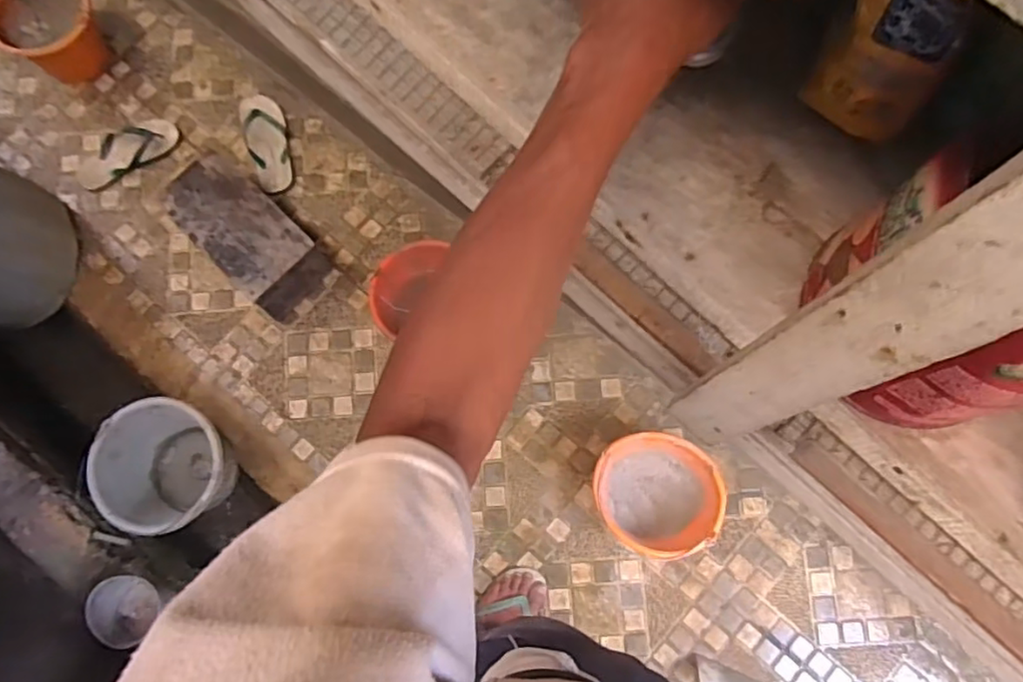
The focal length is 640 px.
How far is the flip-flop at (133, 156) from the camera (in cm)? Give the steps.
Endpoints: (77, 177), (176, 124)
True size ≈ 26.2 cm
Size in pixels = √((176 − 77)² + (177 − 124)²) = 112 px
Distance = focal length × true size ÷ size in pixels = 640 × 26.2 ÷ 112 = 149.7 cm
